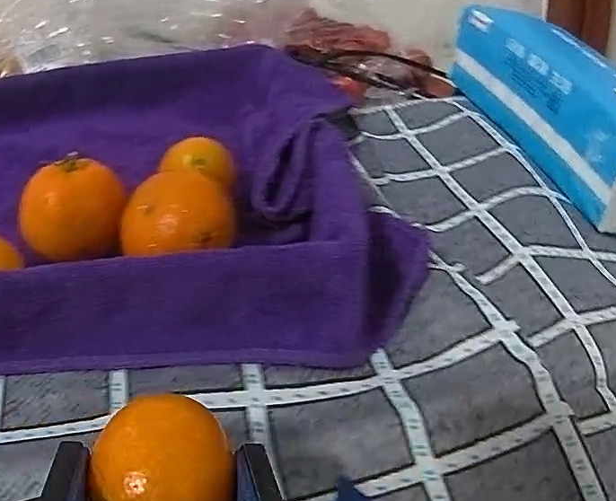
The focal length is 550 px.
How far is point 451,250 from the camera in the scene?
0.224 m

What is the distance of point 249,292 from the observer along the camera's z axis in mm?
161

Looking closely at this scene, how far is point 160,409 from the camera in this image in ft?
0.352

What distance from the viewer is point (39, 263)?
0.202m

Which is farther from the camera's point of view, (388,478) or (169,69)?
(169,69)

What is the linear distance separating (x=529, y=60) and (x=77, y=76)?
25.8cm

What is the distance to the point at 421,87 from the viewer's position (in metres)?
0.356

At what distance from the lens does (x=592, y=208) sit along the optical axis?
0.240 meters

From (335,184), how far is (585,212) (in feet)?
0.437

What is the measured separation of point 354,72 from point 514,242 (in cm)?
17.9

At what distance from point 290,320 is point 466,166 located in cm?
15.2

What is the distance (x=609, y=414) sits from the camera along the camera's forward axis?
6.15 inches

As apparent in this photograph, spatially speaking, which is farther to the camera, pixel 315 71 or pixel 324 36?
pixel 324 36

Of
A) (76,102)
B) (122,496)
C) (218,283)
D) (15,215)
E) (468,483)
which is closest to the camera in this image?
(122,496)

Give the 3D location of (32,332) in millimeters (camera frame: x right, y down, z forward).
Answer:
(-84, 25, 153)

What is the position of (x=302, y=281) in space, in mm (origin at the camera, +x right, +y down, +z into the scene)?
(-2, 9, 163)

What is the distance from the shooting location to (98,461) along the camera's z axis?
9.9 centimetres
